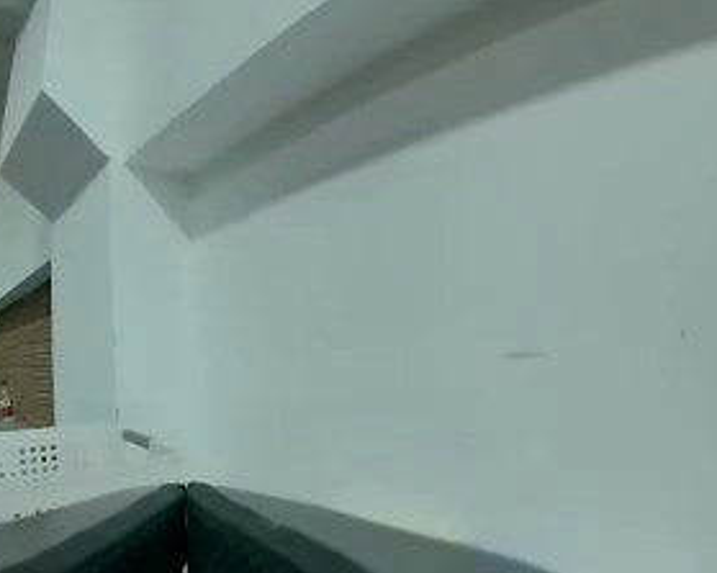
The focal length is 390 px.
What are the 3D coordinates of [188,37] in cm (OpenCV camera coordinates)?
(-25.4, -43.9, 56.1)

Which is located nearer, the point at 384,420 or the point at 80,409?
the point at 384,420

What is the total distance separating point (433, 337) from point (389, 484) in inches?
8.16

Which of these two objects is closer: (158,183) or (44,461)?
(44,461)

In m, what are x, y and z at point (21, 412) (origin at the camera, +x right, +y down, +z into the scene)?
(-1.590, 0.650, 1.345)

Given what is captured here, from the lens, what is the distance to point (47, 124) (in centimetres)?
57.2

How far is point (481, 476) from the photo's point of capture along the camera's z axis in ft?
1.548

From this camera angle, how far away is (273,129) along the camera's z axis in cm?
66.9

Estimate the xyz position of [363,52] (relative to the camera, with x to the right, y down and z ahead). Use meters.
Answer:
(0.028, -0.339, 0.548)

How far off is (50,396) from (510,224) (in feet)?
5.317

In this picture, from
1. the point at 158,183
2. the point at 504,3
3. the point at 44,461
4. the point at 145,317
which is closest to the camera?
the point at 44,461

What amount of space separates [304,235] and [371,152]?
16.2 centimetres

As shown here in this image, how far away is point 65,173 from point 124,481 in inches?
28.67

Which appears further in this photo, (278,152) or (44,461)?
(278,152)

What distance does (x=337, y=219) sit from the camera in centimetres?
60.1

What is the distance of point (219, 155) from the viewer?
2.409ft

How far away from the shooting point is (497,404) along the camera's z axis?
476 mm

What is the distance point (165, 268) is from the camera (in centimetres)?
69.4

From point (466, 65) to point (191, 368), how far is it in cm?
68.6

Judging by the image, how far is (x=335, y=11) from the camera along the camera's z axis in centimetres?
45.0

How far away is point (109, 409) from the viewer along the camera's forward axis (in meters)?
0.571

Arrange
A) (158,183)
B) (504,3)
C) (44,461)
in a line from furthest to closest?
(158,183) > (504,3) > (44,461)

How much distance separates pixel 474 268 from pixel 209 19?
0.548 metres
